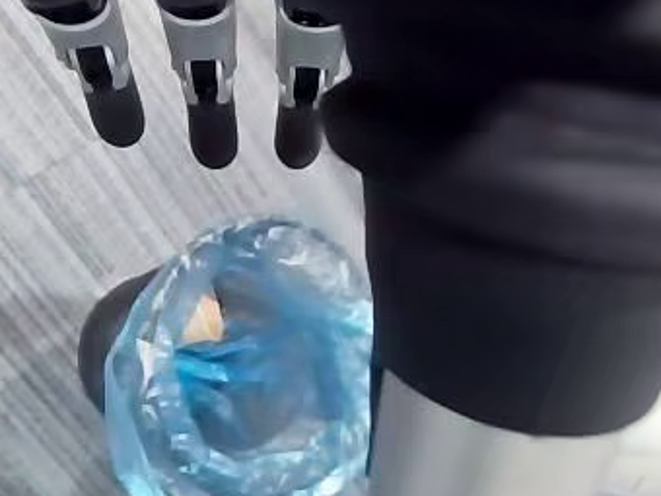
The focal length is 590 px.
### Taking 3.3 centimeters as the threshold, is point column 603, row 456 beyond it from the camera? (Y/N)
Y.

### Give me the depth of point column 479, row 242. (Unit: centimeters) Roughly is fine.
6 centimeters.

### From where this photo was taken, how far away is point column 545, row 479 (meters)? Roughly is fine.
0.08 meters.

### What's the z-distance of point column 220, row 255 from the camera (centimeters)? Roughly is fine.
44 centimeters.

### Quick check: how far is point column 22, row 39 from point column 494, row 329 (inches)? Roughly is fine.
26 inches.

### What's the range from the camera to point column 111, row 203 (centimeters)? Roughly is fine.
63 centimeters.

